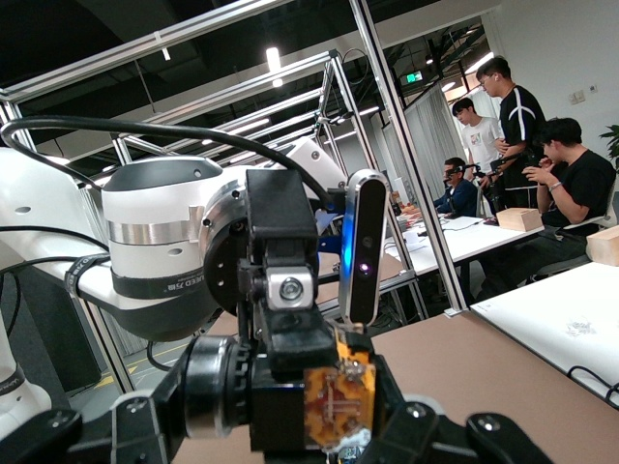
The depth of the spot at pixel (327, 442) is 4.9 inches.
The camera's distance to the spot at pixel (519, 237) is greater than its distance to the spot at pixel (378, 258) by 70.3 inches.
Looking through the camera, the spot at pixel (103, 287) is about 12.1 inches away.
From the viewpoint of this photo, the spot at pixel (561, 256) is 83.1 inches away.
